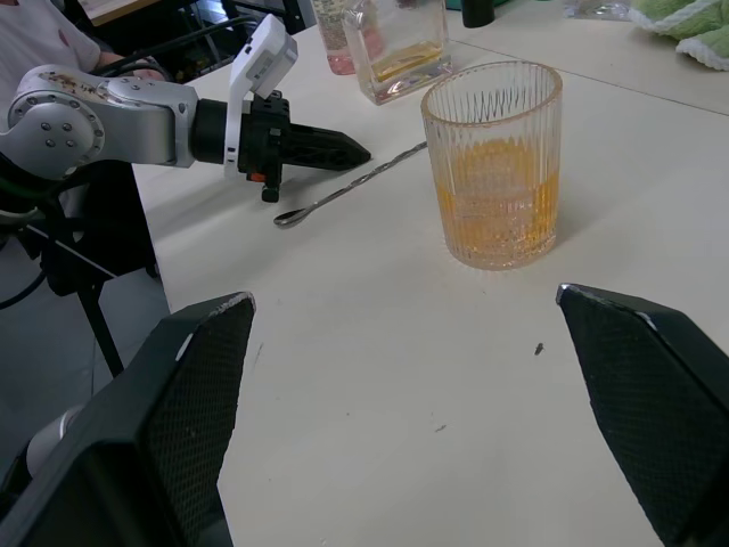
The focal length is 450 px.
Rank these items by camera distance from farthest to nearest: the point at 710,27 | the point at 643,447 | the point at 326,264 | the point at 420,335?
the point at 710,27
the point at 326,264
the point at 420,335
the point at 643,447

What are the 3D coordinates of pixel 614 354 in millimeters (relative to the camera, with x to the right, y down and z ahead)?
(47, 16, 82)

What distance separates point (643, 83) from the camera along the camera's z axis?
353 mm

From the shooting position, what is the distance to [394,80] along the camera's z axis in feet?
1.443

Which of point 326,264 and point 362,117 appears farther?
point 362,117

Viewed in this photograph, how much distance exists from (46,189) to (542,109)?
0.340 meters

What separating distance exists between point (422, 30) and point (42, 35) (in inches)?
39.41

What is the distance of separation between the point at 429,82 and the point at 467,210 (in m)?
0.264

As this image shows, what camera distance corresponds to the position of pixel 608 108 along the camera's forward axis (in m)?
0.340

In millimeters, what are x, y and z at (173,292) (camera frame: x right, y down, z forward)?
(-130, 16, 310)

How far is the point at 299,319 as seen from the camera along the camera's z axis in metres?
0.264

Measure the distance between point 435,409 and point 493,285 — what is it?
3.20 inches

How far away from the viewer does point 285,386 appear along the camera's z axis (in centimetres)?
23.2

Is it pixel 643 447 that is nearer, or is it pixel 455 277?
pixel 643 447

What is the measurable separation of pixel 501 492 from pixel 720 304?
135 mm

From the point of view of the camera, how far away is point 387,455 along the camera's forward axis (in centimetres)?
19.3

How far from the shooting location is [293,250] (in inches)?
12.31

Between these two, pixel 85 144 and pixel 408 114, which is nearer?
pixel 85 144

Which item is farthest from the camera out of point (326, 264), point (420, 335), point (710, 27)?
point (710, 27)

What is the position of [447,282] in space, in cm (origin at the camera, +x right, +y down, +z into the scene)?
(4.9, 0.7, 25.8)

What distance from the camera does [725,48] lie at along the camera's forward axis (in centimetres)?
32.7

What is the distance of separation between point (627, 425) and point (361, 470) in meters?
0.135

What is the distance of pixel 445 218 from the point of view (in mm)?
260
